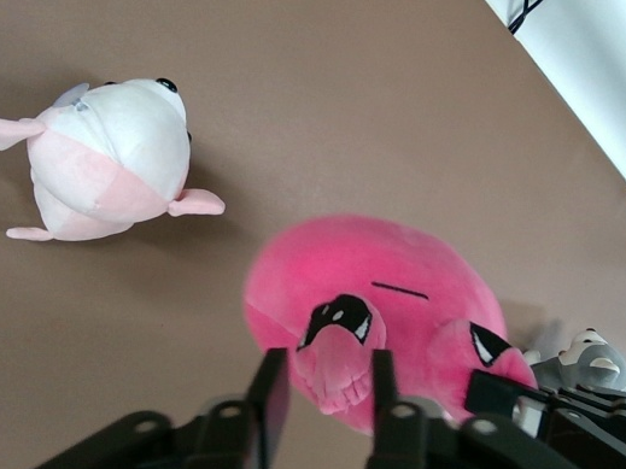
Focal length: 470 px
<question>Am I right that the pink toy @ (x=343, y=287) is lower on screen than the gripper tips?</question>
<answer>No.</answer>
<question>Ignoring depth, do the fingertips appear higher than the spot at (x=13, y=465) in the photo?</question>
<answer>Yes.</answer>
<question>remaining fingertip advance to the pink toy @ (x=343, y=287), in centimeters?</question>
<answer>The axial distance from the jaws to the pink toy @ (x=343, y=287) is 11.3 centimeters.</answer>
